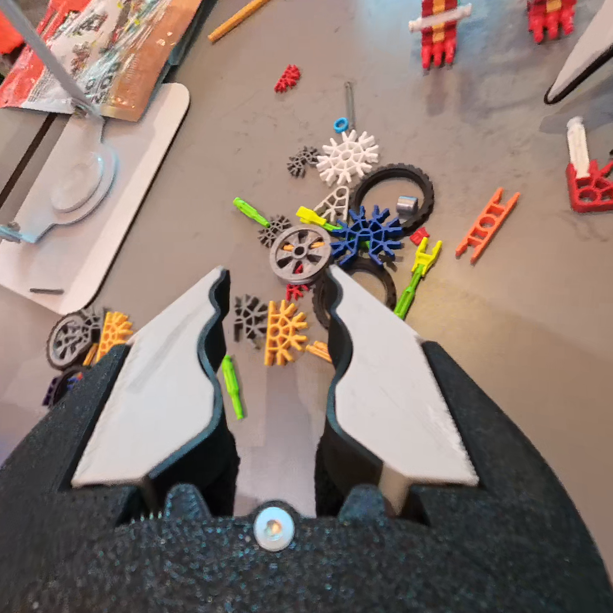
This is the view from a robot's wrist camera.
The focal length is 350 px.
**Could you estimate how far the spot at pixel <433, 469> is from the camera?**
6 cm.

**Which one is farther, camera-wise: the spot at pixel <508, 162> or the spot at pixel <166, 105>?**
The spot at pixel <166, 105>.

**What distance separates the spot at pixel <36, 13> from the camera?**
252 cm.

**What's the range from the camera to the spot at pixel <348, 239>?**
19 cm.

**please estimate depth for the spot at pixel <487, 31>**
21 cm.

